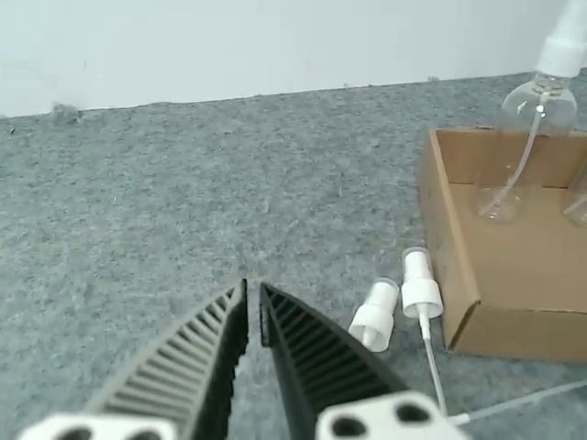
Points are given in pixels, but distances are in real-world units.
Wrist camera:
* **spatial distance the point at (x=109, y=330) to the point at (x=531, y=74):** 51 cm
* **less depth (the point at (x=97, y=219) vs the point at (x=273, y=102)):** The point at (x=97, y=219)
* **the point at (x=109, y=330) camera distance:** 26 cm
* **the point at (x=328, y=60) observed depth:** 45 cm
